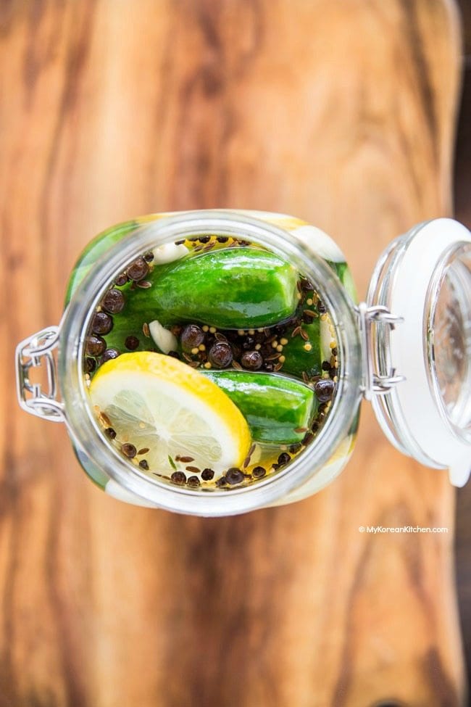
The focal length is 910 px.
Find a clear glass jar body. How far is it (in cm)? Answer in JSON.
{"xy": [286, 247], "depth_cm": 32.0}
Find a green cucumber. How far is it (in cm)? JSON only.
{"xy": [217, 291], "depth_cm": 32.3}
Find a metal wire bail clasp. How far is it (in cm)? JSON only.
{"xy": [369, 347], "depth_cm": 33.8}
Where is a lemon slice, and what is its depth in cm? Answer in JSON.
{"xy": [169, 413], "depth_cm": 32.0}
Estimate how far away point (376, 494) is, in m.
0.408
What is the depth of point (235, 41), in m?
0.406
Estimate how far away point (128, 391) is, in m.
0.319
